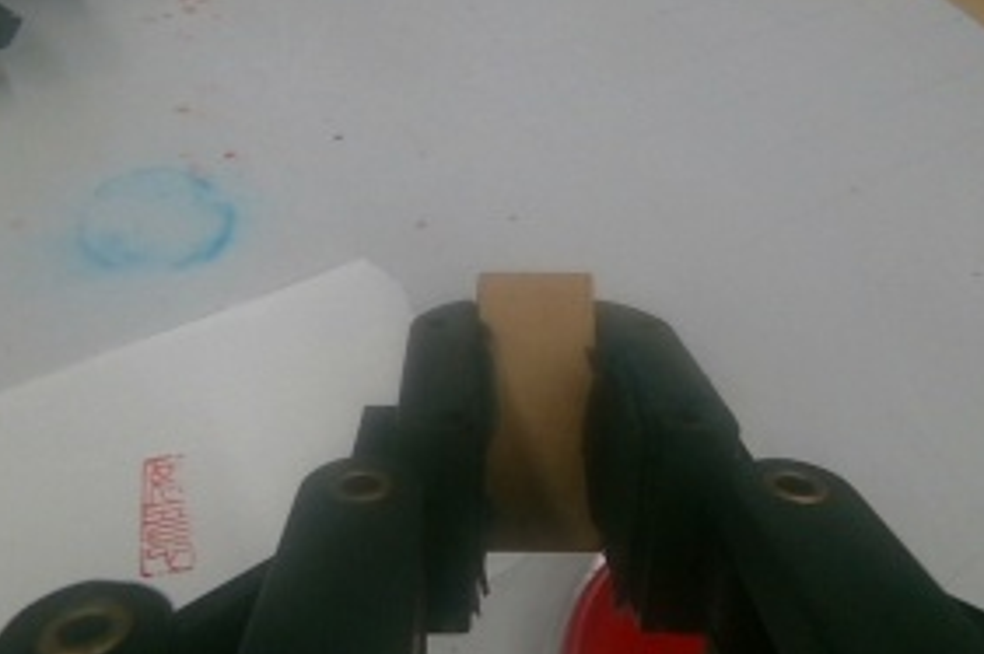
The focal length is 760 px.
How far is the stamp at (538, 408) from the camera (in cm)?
10.7
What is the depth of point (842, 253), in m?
0.274
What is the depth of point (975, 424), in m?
0.240
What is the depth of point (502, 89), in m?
0.301
